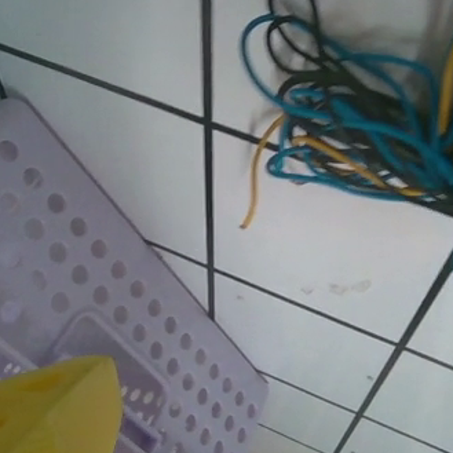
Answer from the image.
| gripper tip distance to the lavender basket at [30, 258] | 6.6 in |
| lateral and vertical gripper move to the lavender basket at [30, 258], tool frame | 4.5 in left / 2.1 in down |
